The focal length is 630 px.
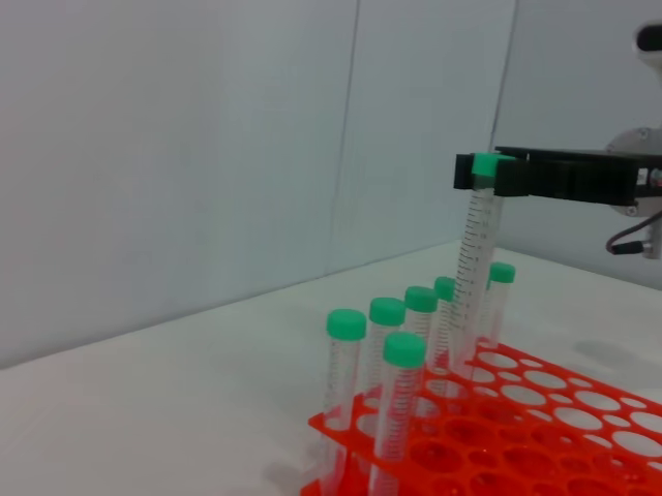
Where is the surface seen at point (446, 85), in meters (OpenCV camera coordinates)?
(0.167, -0.226, 0.865)

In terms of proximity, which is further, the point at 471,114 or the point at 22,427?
the point at 471,114

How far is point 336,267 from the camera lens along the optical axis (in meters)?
0.781

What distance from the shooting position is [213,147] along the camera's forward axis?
579mm

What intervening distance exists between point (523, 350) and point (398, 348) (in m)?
0.359

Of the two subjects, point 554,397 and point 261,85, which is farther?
point 261,85

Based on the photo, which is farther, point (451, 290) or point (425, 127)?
point (425, 127)

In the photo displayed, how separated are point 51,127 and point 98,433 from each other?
8.67 inches

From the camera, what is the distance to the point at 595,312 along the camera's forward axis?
2.511 ft

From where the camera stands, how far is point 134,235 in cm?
54.0

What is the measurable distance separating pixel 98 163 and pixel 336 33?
0.301 m

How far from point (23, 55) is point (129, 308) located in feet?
0.736

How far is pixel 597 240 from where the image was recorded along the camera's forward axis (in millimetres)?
941

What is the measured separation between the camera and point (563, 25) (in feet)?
3.034

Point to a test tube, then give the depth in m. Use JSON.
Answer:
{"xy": [478, 264], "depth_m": 0.401}

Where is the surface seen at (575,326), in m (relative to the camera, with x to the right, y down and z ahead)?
(0.281, 0.085, 0.709)

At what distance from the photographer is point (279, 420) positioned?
1.476 feet

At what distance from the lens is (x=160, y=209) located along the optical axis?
55.3 centimetres
